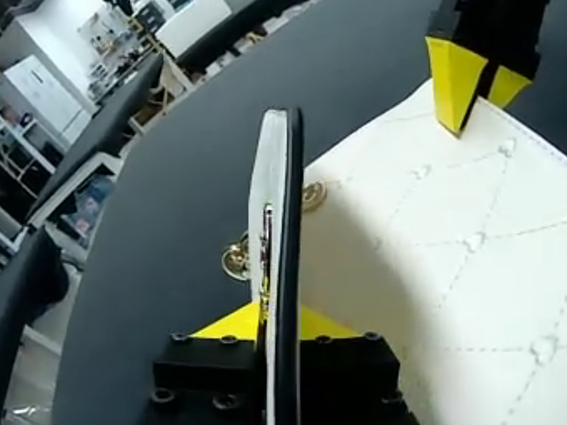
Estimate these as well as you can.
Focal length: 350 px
1. Of the surface at x=427, y=152 and the surface at x=519, y=137, which lies nearer to the camera?
The surface at x=519, y=137
2. Find the distance between the surface at x=60, y=144 and the camera.
383.6 centimetres
3. Figure out whether the surface at x=486, y=319 or the surface at x=537, y=57 is nearer the camera.
The surface at x=486, y=319
4. Give me the depth of the surface at x=449, y=20.
12.0 centimetres
5. What distance is the surface at x=349, y=132 from the camera at?
29.5 centimetres
6. How far are the surface at x=519, y=137 and the surface at x=349, y=132 from each other?
19.0 centimetres
